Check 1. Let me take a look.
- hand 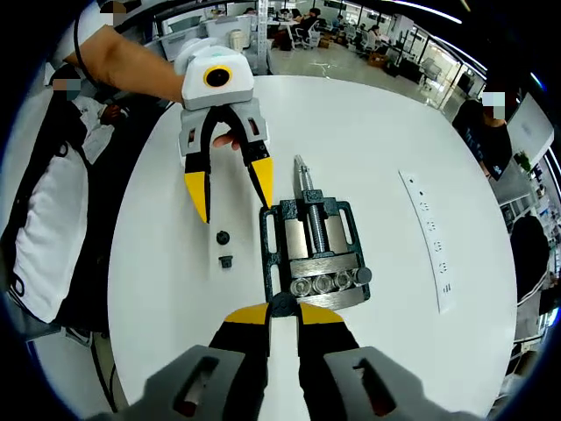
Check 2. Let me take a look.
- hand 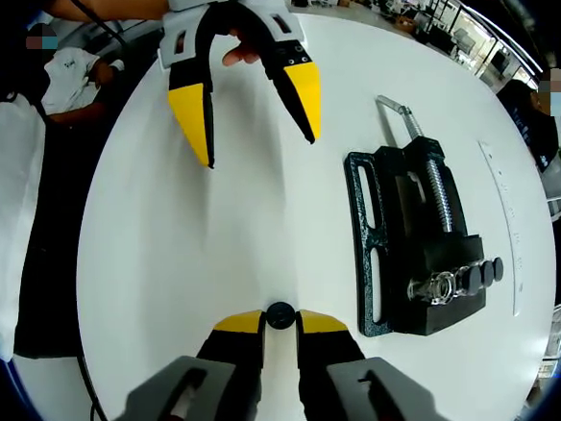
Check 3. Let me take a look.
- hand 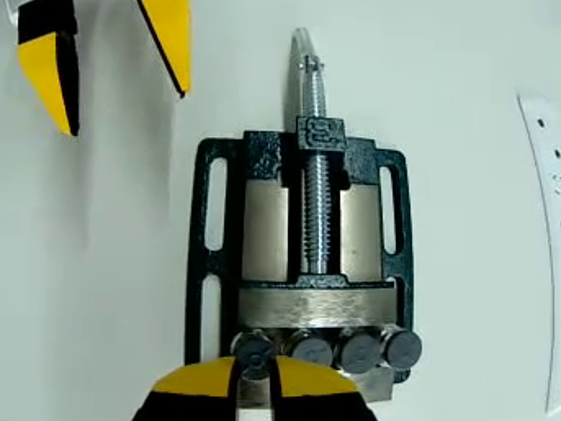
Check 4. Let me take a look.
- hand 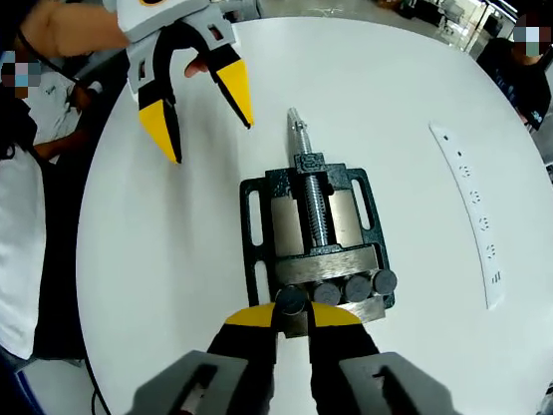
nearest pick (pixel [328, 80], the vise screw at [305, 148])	The vise screw at [305, 148]
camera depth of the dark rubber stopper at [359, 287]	12.6 cm
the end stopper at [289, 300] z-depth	12.7 cm
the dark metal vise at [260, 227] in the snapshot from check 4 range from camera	20.6 cm
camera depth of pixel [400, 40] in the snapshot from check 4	36.1 cm
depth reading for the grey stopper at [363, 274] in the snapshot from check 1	17.7 cm
